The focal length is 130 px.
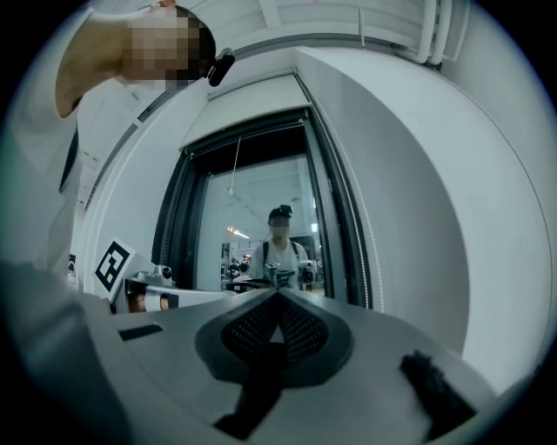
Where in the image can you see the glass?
(262, 217)

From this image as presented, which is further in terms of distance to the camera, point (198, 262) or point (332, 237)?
point (198, 262)

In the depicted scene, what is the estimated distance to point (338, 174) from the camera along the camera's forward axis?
1.114 feet

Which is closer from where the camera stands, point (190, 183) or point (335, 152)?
point (335, 152)

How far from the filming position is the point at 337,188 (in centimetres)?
33.7

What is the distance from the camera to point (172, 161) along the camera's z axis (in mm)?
536

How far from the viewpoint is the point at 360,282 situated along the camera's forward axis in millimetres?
246

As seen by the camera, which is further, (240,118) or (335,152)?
(240,118)

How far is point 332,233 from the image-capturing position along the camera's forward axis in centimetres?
32.6

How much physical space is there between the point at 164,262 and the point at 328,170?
72.3cm

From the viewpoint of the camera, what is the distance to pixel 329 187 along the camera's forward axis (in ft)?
1.220

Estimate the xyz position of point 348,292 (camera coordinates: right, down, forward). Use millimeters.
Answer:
(165, 170, 274)

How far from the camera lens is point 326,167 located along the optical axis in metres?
0.393

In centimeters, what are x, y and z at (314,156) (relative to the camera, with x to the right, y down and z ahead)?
(11.9, -22.8, 41.7)

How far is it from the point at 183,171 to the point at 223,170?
0.225m

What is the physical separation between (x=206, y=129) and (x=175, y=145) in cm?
19.7

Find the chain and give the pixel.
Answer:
[361,251]

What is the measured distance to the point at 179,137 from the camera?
0.565 m

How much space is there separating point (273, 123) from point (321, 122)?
0.217m
